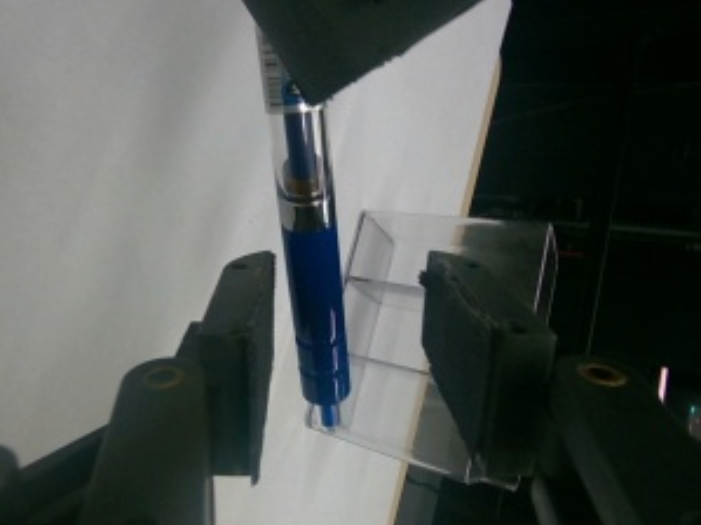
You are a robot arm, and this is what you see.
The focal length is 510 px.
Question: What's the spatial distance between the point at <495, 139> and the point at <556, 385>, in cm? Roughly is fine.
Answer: 157

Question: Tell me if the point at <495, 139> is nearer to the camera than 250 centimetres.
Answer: Yes.

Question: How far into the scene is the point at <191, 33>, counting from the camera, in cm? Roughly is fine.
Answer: 16

